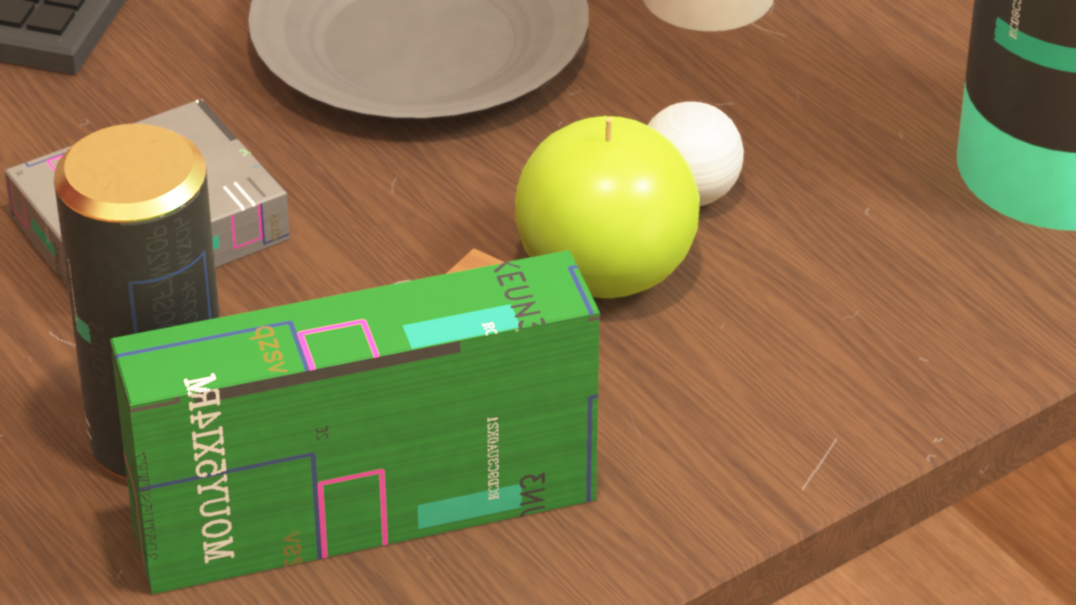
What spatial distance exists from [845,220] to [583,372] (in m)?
0.209

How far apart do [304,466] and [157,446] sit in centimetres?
5.6

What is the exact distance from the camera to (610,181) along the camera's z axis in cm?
118.0

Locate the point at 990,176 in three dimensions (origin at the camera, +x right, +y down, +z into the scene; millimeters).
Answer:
(185, -52, 1259)

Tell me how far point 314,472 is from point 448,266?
0.175 metres

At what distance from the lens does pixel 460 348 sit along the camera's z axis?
1068mm

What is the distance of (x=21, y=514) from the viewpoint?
1.132 meters

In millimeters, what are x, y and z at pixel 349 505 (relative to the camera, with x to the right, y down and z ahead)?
(-68, 73, 1101)

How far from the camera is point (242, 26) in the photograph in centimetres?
136.3

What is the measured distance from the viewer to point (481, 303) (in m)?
1.079

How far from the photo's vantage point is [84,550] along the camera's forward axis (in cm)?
111.8

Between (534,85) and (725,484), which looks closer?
(725,484)

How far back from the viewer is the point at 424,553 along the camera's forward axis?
1.118m

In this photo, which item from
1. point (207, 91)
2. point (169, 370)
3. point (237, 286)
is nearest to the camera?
point (169, 370)

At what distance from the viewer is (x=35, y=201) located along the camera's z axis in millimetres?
1230

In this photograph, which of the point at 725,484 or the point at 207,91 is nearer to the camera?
the point at 725,484

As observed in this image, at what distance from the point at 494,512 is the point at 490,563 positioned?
21 millimetres
